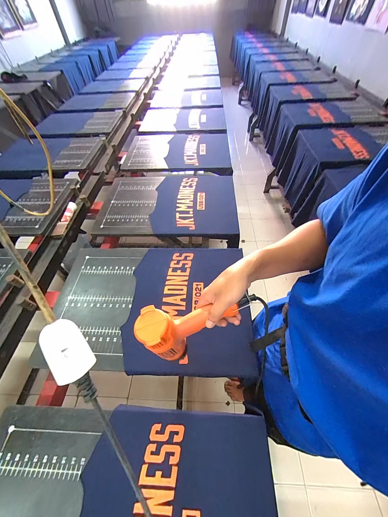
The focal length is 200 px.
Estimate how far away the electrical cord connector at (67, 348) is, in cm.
23.4
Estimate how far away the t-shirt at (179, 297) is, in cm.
61.6
